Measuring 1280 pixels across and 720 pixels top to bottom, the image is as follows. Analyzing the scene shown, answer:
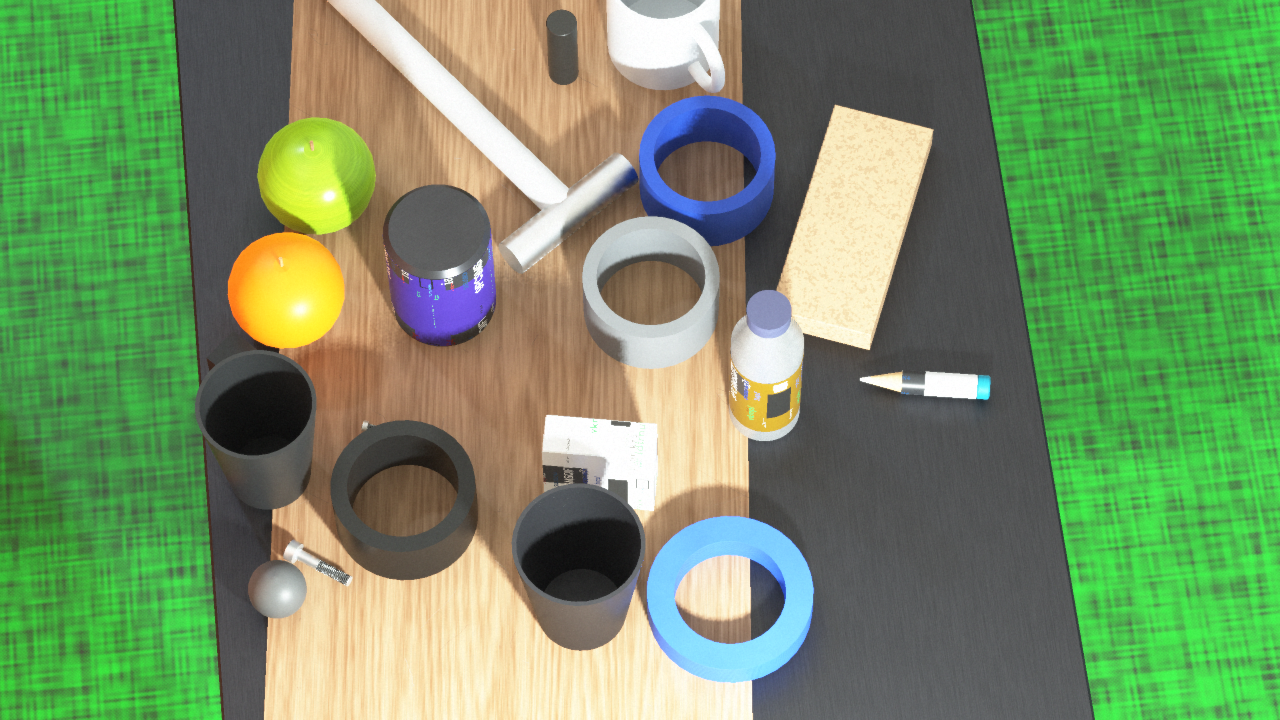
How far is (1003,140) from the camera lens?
3.65 metres

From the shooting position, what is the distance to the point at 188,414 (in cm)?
352.9

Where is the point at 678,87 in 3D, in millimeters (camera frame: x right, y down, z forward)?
(28, -198, 2956)

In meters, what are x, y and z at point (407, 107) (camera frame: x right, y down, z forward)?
(-0.169, -0.183, 2.951)

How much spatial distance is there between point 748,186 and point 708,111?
7.0 cm

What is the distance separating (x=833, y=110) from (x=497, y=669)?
485mm

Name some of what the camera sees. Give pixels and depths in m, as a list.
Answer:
- bottle [766, 368]: 2.732 m
- ball [277, 589]: 2.740 m

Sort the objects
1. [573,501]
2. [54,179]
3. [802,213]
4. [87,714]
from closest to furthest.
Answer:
[573,501]
[802,213]
[87,714]
[54,179]

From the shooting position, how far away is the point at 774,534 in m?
2.77

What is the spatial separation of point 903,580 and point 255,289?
0.49 metres

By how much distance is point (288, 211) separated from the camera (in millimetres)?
2855

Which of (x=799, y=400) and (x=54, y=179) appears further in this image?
(x=54, y=179)

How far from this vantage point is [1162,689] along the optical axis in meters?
3.41

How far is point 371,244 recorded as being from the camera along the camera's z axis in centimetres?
290.1

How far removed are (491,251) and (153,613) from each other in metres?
0.77

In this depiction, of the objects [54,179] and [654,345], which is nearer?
[654,345]

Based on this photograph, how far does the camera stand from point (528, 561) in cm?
272.1

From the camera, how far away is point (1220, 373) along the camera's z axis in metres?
3.54
